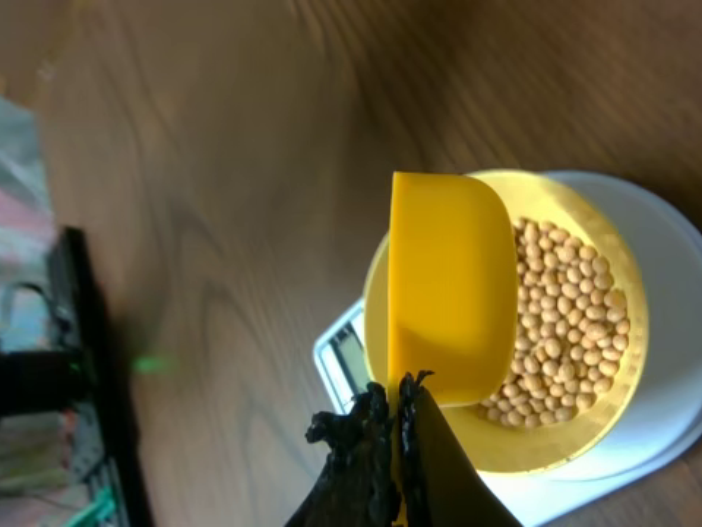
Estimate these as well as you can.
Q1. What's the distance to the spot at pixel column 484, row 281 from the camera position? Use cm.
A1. 11.2 cm.

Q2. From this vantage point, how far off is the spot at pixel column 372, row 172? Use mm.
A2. About 337 mm.

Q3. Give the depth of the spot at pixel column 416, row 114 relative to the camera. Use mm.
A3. It's roughly 320 mm from the lens.

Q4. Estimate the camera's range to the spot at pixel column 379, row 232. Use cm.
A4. It's about 32.5 cm away.

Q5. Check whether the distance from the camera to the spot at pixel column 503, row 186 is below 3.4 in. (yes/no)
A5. no

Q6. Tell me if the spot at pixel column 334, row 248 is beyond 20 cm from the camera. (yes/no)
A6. yes

